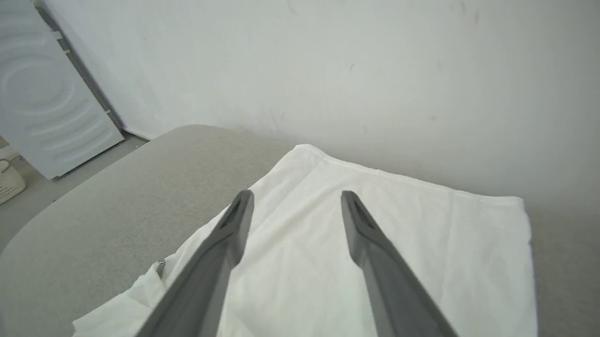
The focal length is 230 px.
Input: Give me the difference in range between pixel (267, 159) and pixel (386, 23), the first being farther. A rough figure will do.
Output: 9 cm.
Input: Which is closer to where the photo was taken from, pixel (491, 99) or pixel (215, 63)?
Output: Pixel (491, 99).
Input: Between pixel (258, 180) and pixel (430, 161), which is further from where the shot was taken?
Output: Pixel (430, 161).
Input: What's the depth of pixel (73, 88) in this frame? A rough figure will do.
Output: 133 cm.
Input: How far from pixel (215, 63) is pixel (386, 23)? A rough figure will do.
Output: 47 cm.
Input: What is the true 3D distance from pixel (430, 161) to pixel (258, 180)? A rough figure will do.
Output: 33 cm.
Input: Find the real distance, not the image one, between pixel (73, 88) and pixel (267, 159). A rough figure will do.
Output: 162 cm.
